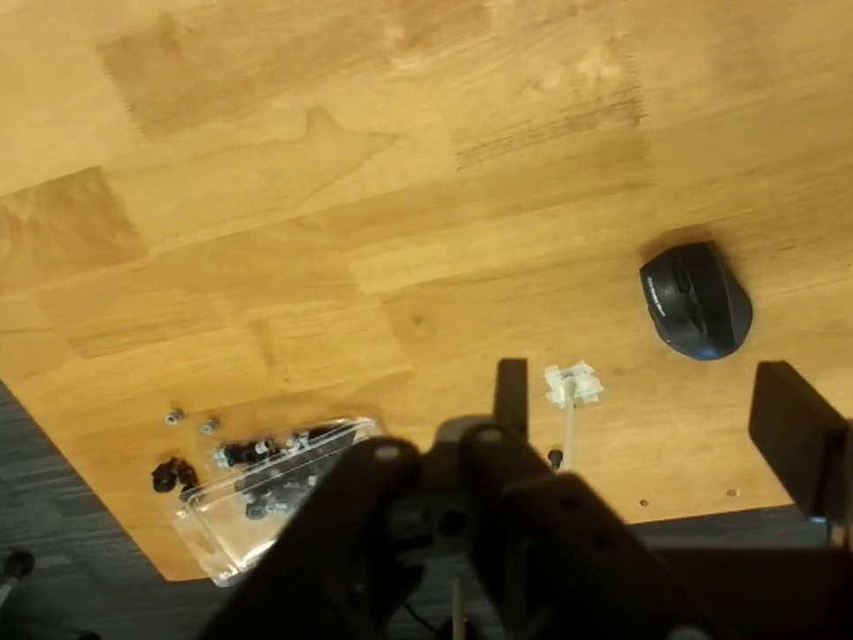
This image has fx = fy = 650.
I'm about to grab the mouse. How wide is it?

6.8cm

What depth does the camera see the mouse at?

47.4cm

